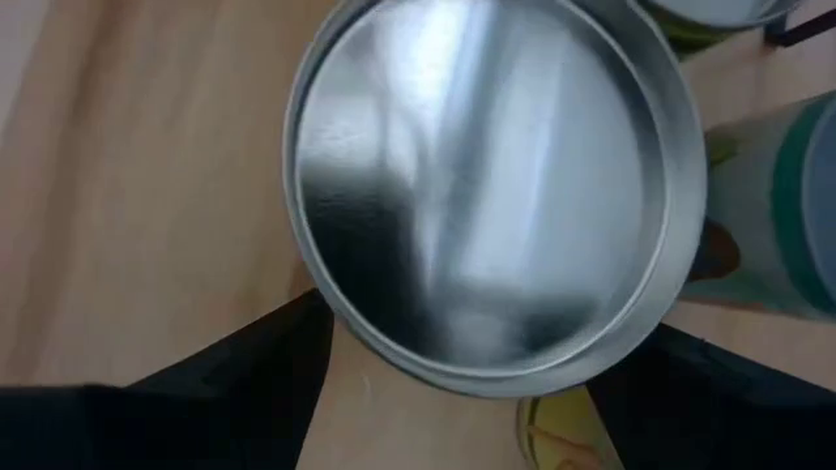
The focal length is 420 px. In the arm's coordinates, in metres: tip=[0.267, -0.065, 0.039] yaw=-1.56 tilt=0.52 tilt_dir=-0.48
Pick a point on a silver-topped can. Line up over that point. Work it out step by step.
Silver-topped can: pixel (490, 196)
Where the gripper would land: (460, 312)
Error right in the image ≈ -0.006 m, after correcting for the viewing angle (in raw pixels, the point is right of the landing spot)
Error up in the image ≈ 0.024 m
Image right, in the arm's axes = (cos(yaw), sin(yaw)) = (cos(-1.56), sin(-1.56)) = (0.011, -1.000)
Image up, in the arm's axes = (-sin(yaw), cos(yaw)) = (1.000, 0.011)
Move = error right × image right + error up × image up = -0.006 × (0.011, -1.000) + 0.024 × (1.000, 0.011) = (0.024, 0.006) m
New position = tip + move = (0.267, -0.065) + (0.024, 0.006) = (0.291, -0.059) m
Distance to move = √(0.024² + 0.006²) = 0.025 m
Lined up already (within 0.02 m)? 0.025 ≥ 0.02, so no
